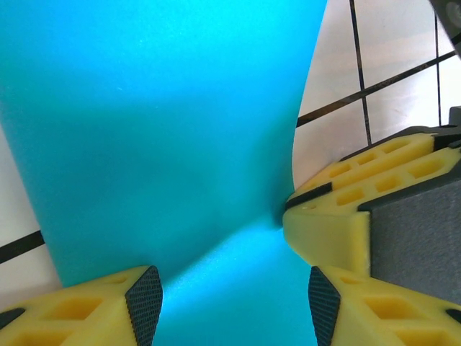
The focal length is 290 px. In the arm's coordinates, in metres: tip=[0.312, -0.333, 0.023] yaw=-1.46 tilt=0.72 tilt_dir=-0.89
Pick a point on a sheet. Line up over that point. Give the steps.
Sheet: at (158, 130)
Spot straight below the gripper: (210, 264)
Gap right in the image ~ -0.020 m
Gap up in the image ~ 0.048 m
Image right, in the arm's axes = (cos(yaw), sin(yaw)) = (cos(-1.46), sin(-1.46)) = (0.111, -0.994)
Image up, in the arm's axes = (-sin(yaw), cos(yaw)) = (0.994, 0.111)
Move = gap right * image right + gap up * image up = -0.020 * (0.111, -0.994) + 0.048 * (0.994, 0.111) = (0.045, 0.025) m
New position = tip + move = (0.312, -0.333) + (0.045, 0.025) = (0.357, -0.308) m
Distance to move = sqrt(0.045**2 + 0.025**2) = 0.051 m
Lined up to begin with (within 0.02 m)? 0.051 >= 0.02, so no
